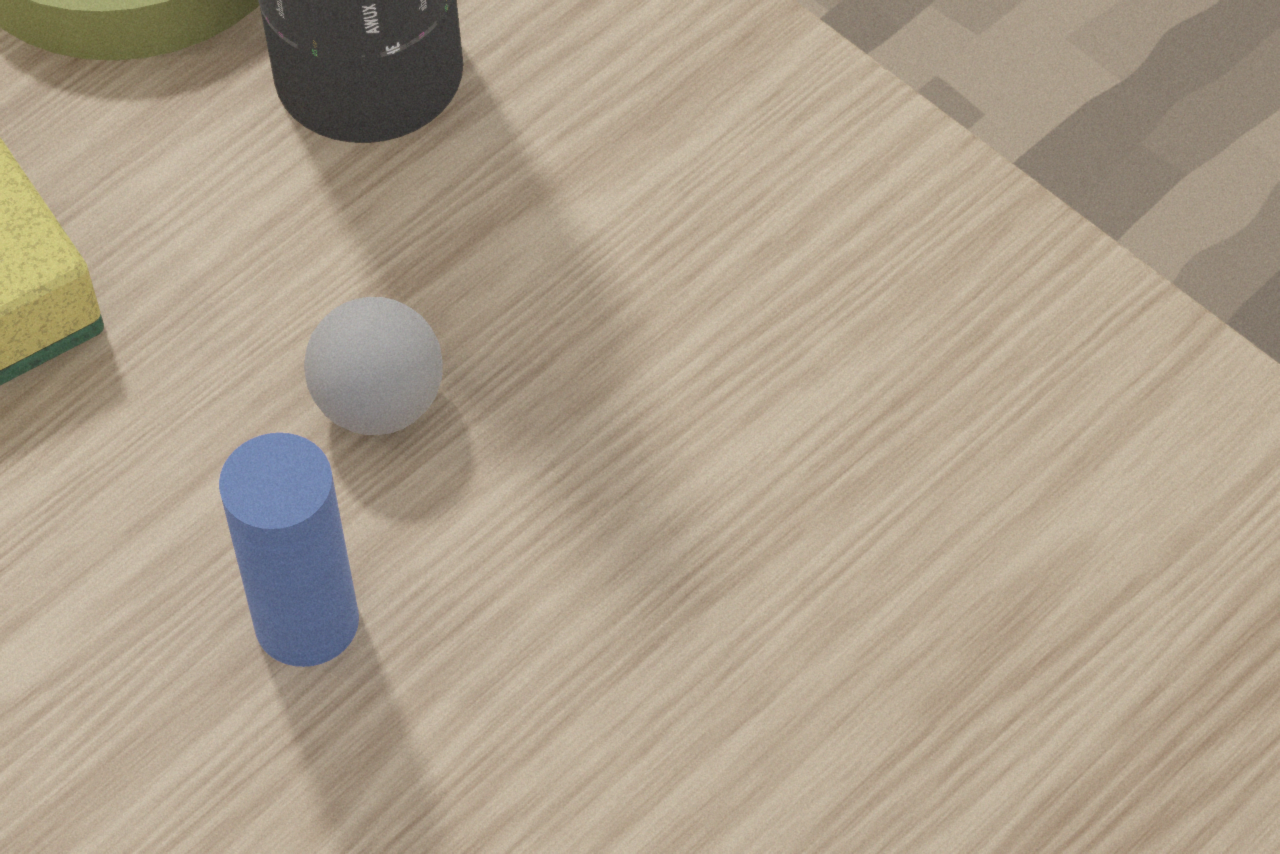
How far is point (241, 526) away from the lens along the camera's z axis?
0.810 m

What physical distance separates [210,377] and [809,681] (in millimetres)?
202

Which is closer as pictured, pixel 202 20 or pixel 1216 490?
pixel 1216 490

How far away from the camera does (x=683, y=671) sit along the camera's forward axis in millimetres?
866

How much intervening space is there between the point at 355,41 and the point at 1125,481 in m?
0.261

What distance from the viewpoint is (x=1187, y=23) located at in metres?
2.087

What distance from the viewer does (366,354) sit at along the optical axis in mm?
879

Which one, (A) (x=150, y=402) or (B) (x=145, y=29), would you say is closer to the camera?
(A) (x=150, y=402)

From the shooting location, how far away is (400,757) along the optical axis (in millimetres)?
853

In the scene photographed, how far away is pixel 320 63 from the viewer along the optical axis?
0.938 metres

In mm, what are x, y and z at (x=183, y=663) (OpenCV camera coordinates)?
(-127, 66, 870)

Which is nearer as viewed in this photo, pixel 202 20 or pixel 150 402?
pixel 150 402

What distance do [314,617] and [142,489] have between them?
0.276 feet

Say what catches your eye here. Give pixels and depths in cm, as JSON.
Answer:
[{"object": "cylinder", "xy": [290, 548], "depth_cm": 81.5}]

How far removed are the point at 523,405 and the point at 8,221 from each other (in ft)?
0.524

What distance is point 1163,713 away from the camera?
0.856 m

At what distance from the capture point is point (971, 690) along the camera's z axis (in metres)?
0.861

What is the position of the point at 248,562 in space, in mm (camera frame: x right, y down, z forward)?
(-104, 36, 826)
